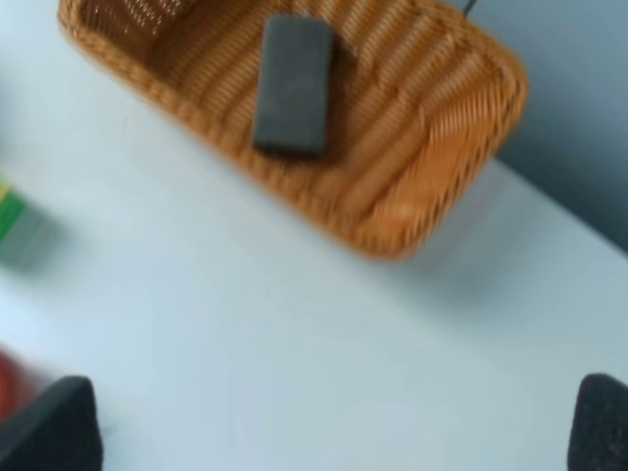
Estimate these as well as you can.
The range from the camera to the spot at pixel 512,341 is 0.49 m.
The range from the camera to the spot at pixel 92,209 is 0.47 m.
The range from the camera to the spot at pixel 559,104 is 0.67 m.
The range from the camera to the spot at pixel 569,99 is 0.65 m.
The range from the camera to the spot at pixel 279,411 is 0.46 m.
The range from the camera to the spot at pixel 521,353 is 0.49 m.
